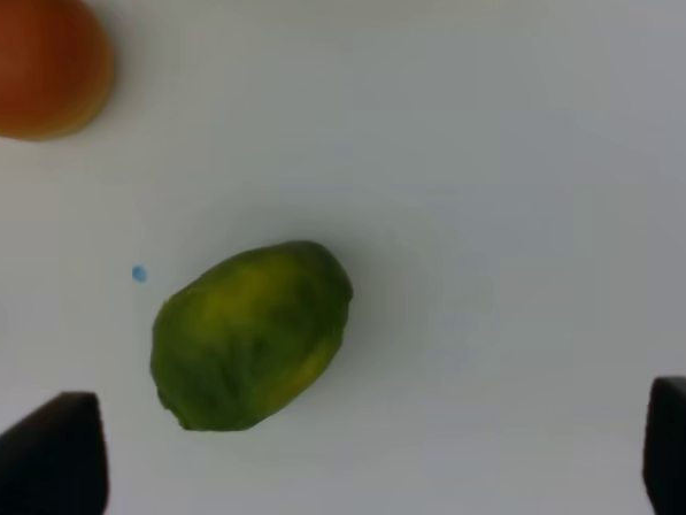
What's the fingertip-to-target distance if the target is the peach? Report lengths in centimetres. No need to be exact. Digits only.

23

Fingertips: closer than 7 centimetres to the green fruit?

No.

